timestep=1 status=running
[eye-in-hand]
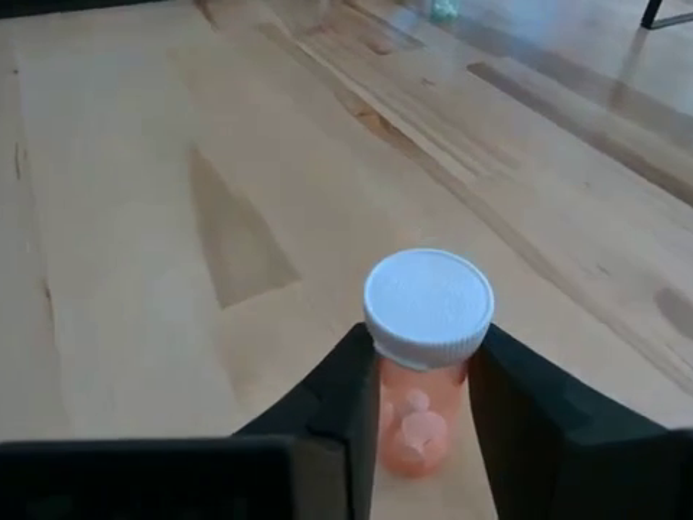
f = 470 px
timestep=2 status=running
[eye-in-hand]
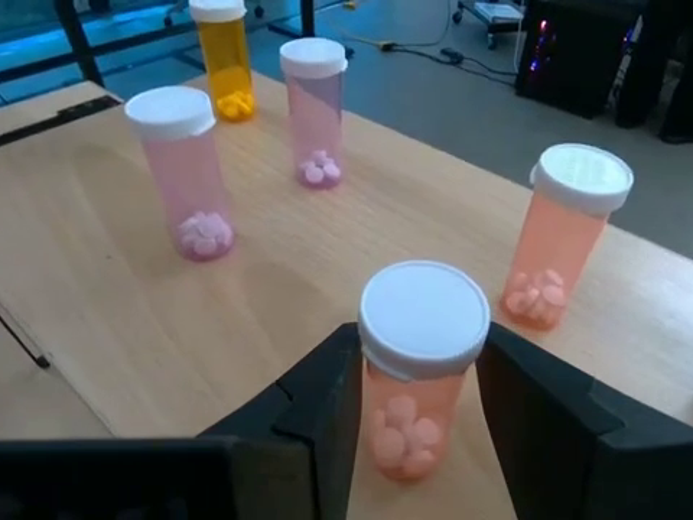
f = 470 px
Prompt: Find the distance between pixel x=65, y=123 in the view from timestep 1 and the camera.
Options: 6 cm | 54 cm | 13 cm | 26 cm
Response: 26 cm

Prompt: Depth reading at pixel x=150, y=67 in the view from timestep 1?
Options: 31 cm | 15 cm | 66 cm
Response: 31 cm

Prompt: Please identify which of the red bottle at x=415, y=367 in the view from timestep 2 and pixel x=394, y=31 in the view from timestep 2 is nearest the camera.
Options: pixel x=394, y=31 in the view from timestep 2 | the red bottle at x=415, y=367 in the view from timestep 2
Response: the red bottle at x=415, y=367 in the view from timestep 2

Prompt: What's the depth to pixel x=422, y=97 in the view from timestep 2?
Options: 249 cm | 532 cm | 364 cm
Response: 249 cm

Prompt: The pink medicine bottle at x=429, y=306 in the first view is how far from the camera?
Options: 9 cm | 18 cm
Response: 9 cm

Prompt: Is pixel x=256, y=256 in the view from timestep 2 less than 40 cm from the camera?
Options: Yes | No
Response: Yes

